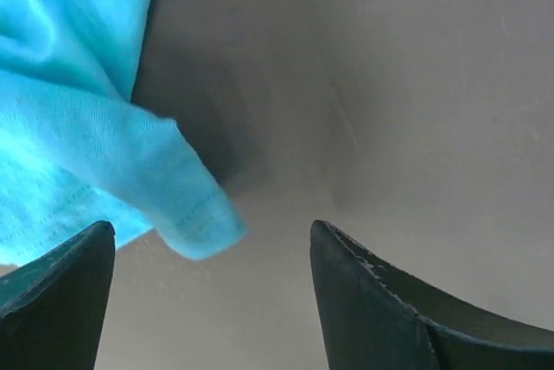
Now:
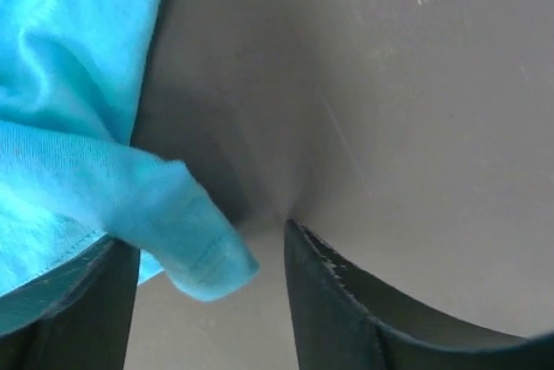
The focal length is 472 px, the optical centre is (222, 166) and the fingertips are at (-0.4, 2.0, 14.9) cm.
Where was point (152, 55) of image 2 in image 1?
[153, 10]
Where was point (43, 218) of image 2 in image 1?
[47, 168]
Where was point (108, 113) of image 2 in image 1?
[111, 66]
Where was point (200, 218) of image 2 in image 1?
[189, 177]
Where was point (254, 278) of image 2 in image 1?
[242, 239]
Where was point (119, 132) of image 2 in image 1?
[121, 85]
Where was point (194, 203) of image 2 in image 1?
[184, 163]
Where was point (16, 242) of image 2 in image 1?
[21, 190]
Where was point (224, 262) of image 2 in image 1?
[212, 222]
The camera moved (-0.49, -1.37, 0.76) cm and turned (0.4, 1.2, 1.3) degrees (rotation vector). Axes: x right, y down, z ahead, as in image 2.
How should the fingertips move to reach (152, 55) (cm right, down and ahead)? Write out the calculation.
Match in image 1: (153, 10)
Lens distortion: small
With the camera's turn undone = (153, 10) rotated by (-0.4, -1.2, -1.3) degrees = (140, 15)
Parallax in y = 15 − 55 = -40 px
Pixels from centre = 15 − 166 = -151 px
Depth = (focal length × move down − pixels from centre × move ahead) / parallax = (472 × (-1.37) − (-151) × 0.76) / (-40) = (-646.64 − (-114.76)) / (-40) = -531.88 / (-40) = 13.3 cm
Right of the camera = (x − centre x) × depth / focal length = (152 − 222) × 13.3 / 472 = -2.0 cm
Down from the camera = (y − centre y) × depth / focal length = (55 − 166) × 13.3 / 472 = -3.1 cm
Offset = (right, down, depth) − fingertips = (-2.0, -3.1, 13.3) − (-0.4, 2.0, 14.9) = (-1.6, -5.1, -1.6) cm
Between the fingers? no
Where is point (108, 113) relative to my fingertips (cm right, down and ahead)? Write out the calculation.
Match in image 1: (111, 66)
Lens distortion: small
With the camera's turn undone = (111, 66) rotated by (-0.4, -1.2, -1.3) degrees = (98, 72)
Parallax in y = 72 − 113 = -41 px
Pixels from centre = 72 − 166 = -94 px
Depth = (focal length × move down − pixels from centre × move ahead) / parallax = (472 × (-1.37) − (-94) × 0.76) / (-41) = (-646.64 − (-71.44)) / (-41) = -575.2 / (-41) = 14.0 cm
Right of the camera = (x − centre x) × depth / focal length = (108 − 222) × 14.0 / 472 = -3.4 cm
Down from the camera = (y − centre y) × depth / focal length = (113 − 166) × 14.0 / 472 = -1.6 cm
Offset = (right, down, depth) − fingertips = (-3.4, -1.6, 14.0) − (-0.4, 2.0, 14.9) = (-3.0, -3.6, -0.9) cm
Between the fingers? no
